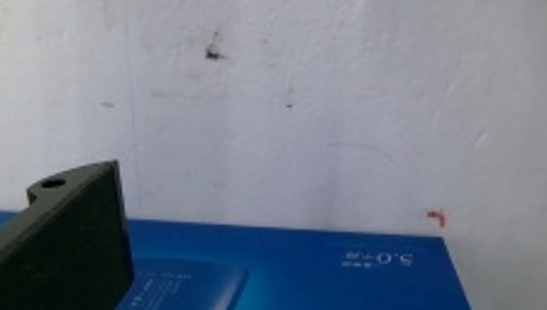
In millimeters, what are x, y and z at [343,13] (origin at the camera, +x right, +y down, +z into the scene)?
(32, -65, 242)

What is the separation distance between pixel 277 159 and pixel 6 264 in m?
0.197

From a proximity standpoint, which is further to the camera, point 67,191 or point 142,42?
point 142,42

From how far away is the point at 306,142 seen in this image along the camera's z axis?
26.0 centimetres

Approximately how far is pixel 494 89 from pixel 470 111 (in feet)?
0.050

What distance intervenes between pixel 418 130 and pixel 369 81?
34mm

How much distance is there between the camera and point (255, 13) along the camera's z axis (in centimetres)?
24.7

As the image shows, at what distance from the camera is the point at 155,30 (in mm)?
255

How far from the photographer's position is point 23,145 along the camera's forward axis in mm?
278

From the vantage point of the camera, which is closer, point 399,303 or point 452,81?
point 399,303

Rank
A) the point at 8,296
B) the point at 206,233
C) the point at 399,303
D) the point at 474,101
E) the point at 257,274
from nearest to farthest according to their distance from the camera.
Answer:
the point at 8,296 → the point at 399,303 → the point at 257,274 → the point at 474,101 → the point at 206,233

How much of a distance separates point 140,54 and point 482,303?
21.5 cm

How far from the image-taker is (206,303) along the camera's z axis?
0.660 ft

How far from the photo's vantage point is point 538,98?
0.240m

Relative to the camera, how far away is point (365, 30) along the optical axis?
24.3 centimetres

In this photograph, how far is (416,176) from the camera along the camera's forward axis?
0.845ft

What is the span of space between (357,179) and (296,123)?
0.041 m

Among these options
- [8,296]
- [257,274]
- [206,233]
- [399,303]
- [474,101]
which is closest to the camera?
[8,296]

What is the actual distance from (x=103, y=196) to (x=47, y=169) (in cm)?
20.2

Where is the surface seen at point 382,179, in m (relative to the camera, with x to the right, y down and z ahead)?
(0.054, 0.012, 0.260)

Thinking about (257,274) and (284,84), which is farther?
(284,84)

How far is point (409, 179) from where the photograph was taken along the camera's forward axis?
0.847 feet

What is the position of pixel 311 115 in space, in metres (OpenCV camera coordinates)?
(0.019, -0.019, 0.256)
